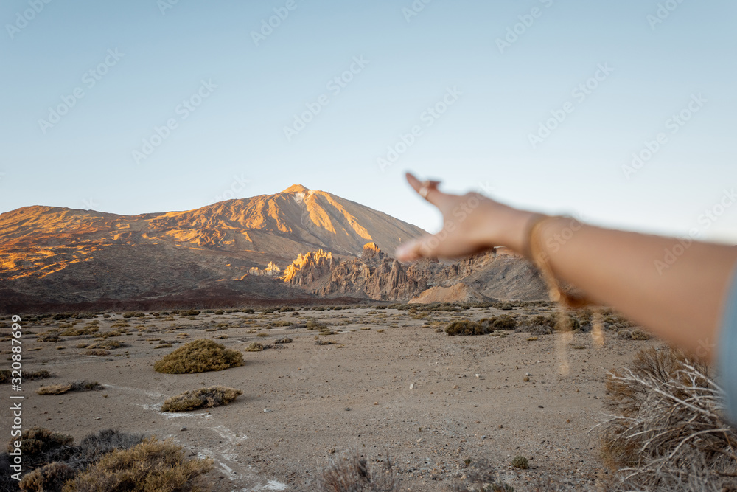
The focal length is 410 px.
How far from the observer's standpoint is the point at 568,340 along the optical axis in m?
16.0

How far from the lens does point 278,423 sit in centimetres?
714

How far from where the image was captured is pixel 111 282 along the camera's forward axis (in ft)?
230

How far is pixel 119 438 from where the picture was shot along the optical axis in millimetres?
5590

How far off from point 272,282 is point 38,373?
67281mm

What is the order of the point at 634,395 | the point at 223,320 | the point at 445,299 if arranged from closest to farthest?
1. the point at 634,395
2. the point at 223,320
3. the point at 445,299

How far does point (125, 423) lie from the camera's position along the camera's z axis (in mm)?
7566

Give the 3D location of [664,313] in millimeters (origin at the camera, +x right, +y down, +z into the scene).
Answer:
(514, 118, 705)

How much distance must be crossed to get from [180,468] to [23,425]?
16.5ft

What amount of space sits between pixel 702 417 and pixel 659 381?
801mm

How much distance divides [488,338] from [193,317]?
1161 inches

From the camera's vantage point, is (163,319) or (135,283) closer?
(163,319)

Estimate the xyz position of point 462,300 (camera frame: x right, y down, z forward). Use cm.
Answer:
(1216, 706, 5244)

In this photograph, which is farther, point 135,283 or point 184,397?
point 135,283

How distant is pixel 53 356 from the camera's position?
1556 centimetres

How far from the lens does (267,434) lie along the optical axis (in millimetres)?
6617

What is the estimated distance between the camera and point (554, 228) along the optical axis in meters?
0.90

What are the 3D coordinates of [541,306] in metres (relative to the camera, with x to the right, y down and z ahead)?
(18.42, 6.44, 43.19)

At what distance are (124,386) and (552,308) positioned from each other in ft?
120

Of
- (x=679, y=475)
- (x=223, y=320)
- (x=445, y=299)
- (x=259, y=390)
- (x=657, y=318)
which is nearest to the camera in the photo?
(x=657, y=318)

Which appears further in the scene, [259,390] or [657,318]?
[259,390]

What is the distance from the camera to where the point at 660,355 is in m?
5.19

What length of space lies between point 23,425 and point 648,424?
9.63m
